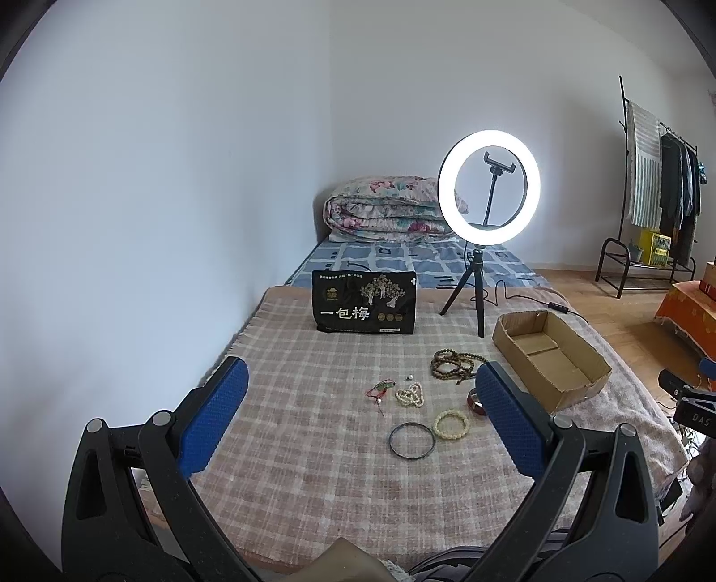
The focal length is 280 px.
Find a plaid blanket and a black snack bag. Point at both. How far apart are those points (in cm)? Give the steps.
Plaid blanket: pixel (302, 471), depth ≈ 31.6 cm
Black snack bag: pixel (361, 301), depth ≈ 62.6 cm
Gap in the image plane ≈ 23.9 cm
Depth gap = 62.6 − 31.6 = 31.0 cm
Distance = √(gap in the image plane² + depth gap²) = √(23.9² + 31.0²) = 39.1 cm
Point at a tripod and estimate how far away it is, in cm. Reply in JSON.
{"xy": [498, 168], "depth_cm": 48.7}
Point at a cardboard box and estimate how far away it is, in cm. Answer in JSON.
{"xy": [558, 366], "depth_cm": 45.7}
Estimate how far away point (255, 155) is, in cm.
68.2
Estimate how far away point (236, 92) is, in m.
0.521
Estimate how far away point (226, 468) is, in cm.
30.4
